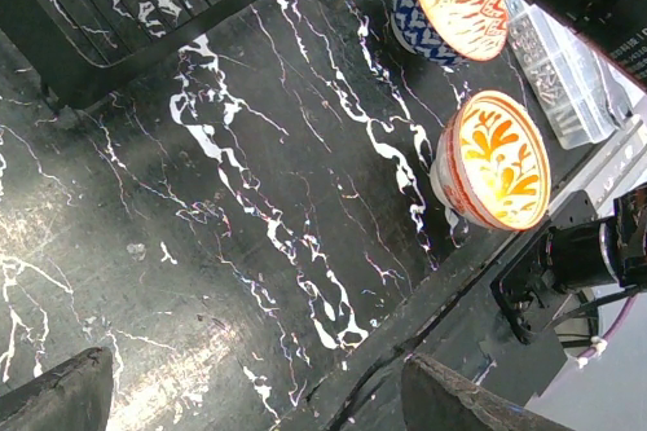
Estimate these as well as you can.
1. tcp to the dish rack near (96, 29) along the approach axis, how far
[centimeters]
Around 26.1cm to go.
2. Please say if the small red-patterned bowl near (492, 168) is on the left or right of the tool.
Right, I think.
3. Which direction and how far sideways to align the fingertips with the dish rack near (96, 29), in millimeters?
About 100mm to the left.
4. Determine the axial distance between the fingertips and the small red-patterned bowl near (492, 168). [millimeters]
I'd say 320mm.
